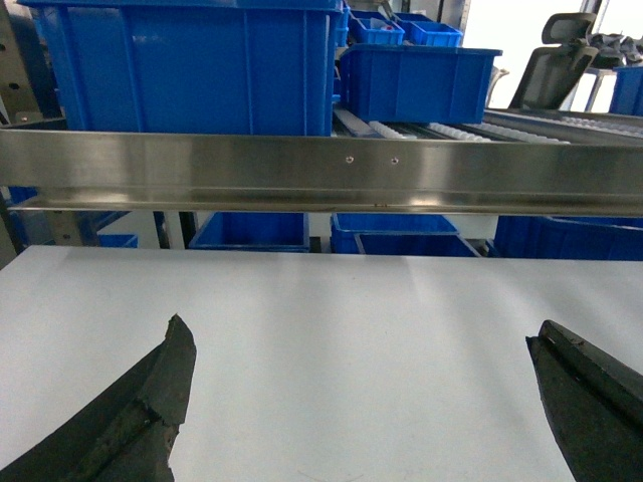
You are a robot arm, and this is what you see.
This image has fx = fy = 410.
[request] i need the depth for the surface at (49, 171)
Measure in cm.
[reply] 50.7
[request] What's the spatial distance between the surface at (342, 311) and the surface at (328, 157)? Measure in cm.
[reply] 19.4
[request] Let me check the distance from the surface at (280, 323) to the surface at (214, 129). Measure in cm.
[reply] 25.4
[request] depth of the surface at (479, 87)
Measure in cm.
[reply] 97.5
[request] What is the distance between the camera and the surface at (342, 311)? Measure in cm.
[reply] 51.0
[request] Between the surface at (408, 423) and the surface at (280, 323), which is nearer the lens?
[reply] surface at (408, 423)
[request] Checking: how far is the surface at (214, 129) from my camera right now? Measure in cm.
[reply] 50.8
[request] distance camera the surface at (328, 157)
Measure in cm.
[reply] 51.2
